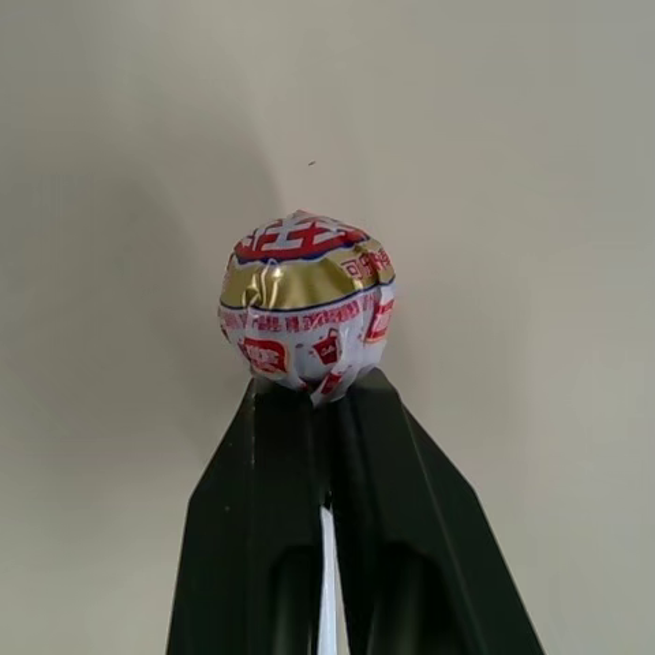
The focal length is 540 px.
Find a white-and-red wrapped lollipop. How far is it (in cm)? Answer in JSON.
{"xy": [306, 324], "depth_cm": 7.3}
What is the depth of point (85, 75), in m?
0.094
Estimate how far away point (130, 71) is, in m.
0.095
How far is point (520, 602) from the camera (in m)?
0.057
